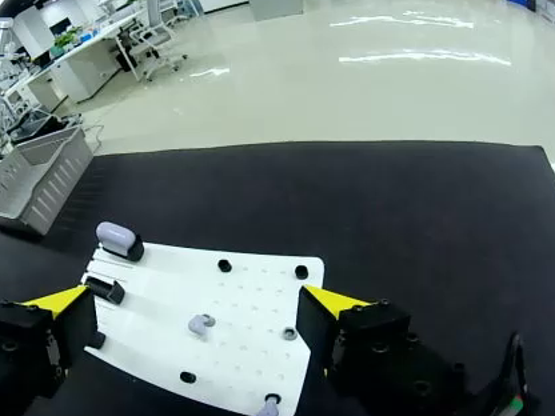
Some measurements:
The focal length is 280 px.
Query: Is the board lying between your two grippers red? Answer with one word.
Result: No
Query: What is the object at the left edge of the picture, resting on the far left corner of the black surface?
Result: It is a grey plastic basket with slotted sides.
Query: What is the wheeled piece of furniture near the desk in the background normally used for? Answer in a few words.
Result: Sitting at a desk.
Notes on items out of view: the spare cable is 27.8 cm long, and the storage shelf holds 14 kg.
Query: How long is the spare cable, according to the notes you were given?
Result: The spare cable is 27.8 cm long.
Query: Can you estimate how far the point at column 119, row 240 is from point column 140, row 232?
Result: 6.9 centimetres
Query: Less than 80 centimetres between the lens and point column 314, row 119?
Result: nope
